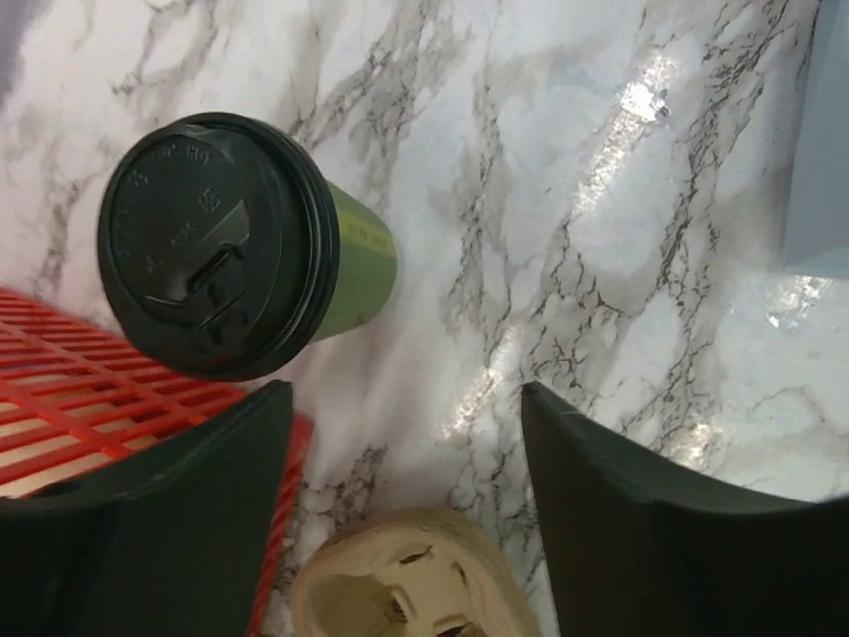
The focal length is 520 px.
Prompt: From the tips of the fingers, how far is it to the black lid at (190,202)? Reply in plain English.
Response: The black lid at (190,202) is 0.079 meters away.

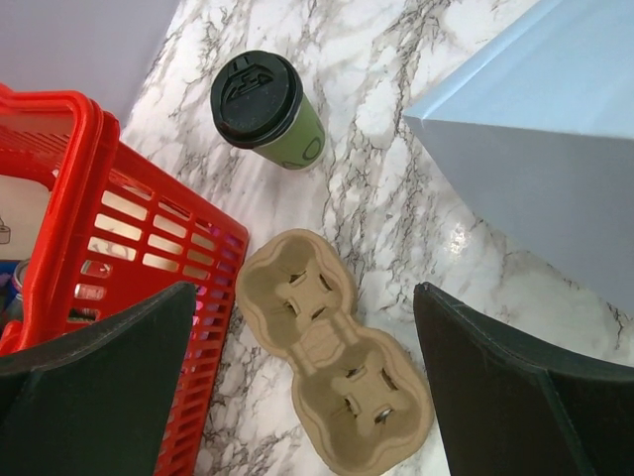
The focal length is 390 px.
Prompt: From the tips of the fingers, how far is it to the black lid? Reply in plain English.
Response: The black lid is 0.252 meters away.

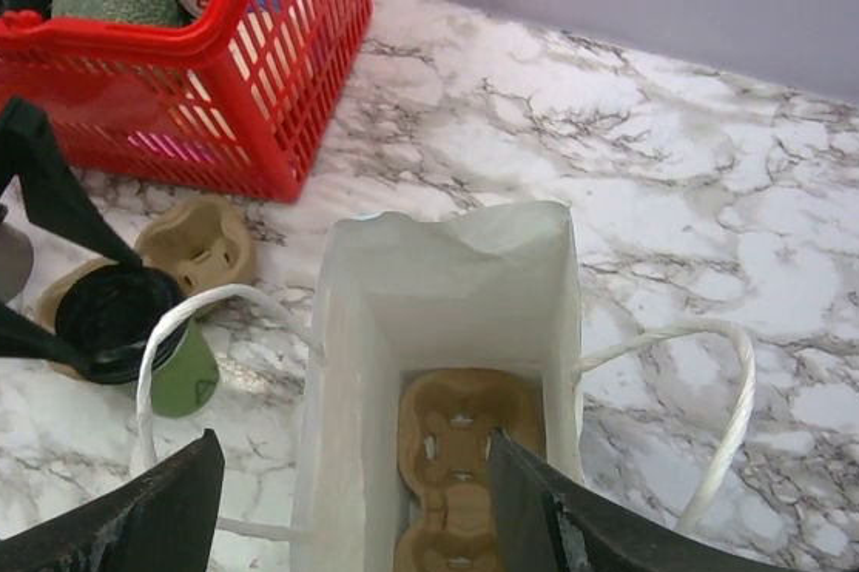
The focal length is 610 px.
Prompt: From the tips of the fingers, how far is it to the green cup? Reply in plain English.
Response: The green cup is 0.309 meters away.

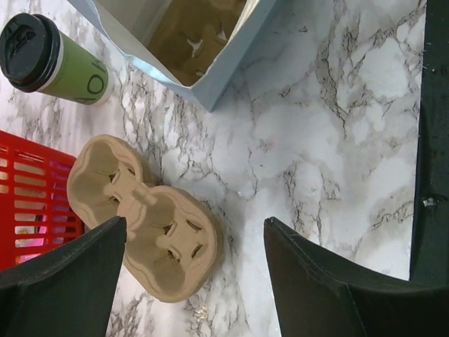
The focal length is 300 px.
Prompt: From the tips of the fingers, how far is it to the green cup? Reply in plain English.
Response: The green cup is 0.296 meters away.

